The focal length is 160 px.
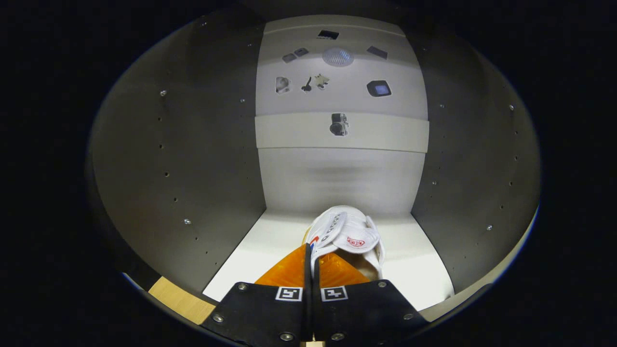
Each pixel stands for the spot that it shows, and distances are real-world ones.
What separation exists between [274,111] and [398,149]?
0.836 feet

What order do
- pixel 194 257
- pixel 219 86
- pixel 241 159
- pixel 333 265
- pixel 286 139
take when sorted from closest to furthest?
pixel 333 265 → pixel 194 257 → pixel 219 86 → pixel 241 159 → pixel 286 139

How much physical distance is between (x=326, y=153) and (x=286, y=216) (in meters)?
0.170

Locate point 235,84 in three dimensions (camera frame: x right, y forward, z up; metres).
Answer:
(-0.126, 0.192, 0.182)

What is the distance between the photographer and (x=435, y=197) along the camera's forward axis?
223mm

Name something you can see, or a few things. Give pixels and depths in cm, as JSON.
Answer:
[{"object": "cabinet floor", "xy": [414, 270], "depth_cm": 15.1}, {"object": "shoe cabinet", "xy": [211, 159], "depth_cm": 17.5}]

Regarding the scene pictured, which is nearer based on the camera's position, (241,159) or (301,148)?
(241,159)

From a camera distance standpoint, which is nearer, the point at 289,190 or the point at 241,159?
the point at 241,159

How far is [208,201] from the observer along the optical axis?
0.170 meters

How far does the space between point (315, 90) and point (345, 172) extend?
0.632 ft

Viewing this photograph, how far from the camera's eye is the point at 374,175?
29.4cm

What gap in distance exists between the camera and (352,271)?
3.54 inches

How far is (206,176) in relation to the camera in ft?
0.544

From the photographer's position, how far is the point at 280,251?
0.221 m

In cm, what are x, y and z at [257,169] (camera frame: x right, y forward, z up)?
(-11.1, 30.8, 2.3)

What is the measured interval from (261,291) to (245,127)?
10.71 inches

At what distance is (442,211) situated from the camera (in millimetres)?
192

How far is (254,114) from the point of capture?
275 mm
